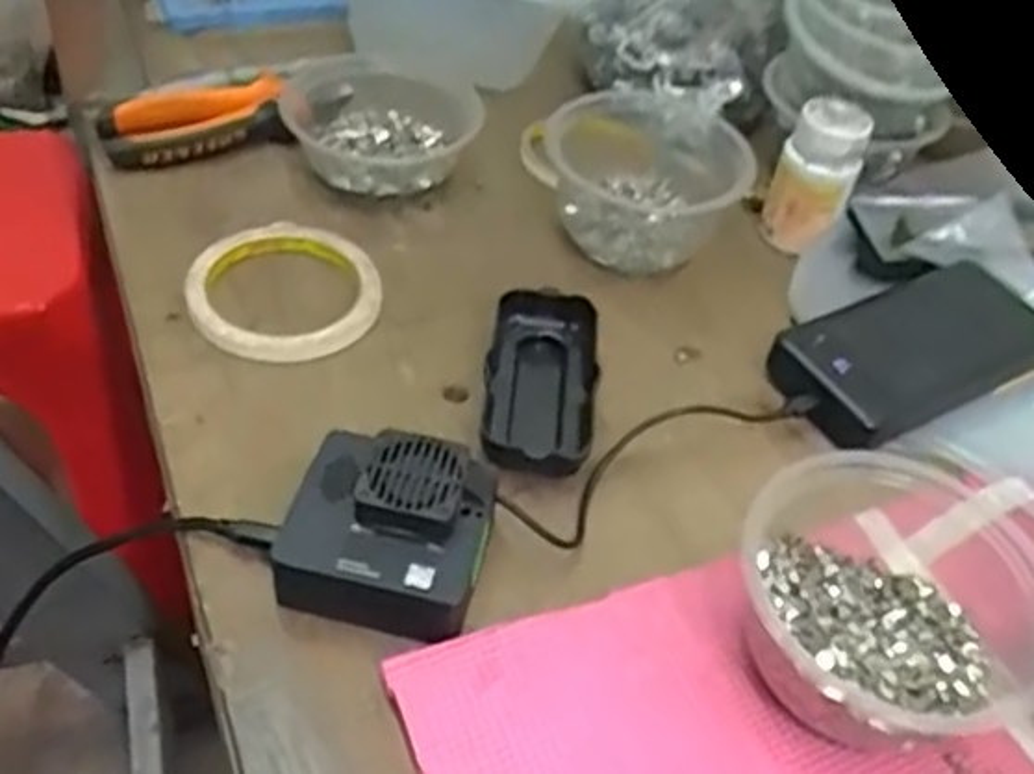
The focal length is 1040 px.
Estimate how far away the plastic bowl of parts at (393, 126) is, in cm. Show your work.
Opposite edges: (280, 115), (485, 115)
True size ≈ 12.6 cm
Size in the image = 485 - 280 = 205 px
Distance = focal length * true size / size in the image = 1040 * 12.6 / 205 = 63.9 cm
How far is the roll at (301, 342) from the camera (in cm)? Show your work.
Opposite edges: (183, 292), (383, 292)
True size ≈ 10.4 cm
Size in the image = 383 - 183 = 200 px
Distance = focal length * true size / size in the image = 1040 * 10.4 / 200 = 54.1 cm
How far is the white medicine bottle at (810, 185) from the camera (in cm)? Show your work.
Opposite edges: (845, 100), (784, 253)
True size ≈ 9.6 cm
Size in the image = sqrt((845 - 784)^2 + (253 - 100)^2) = 165 px
Distance = focal length * true size / size in the image = 1040 * 9.6 / 165 = 60.5 cm
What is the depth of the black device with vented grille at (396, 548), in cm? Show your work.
Opposite edges: (290, 506), (484, 555)
True size ≈ 8.1 cm
Size in the image = sqrt((484 - 290)^2 + (555 - 506)^2) = 200 px
Distance = focal length * true size / size in the image = 1040 * 8.1 / 200 = 42.1 cm
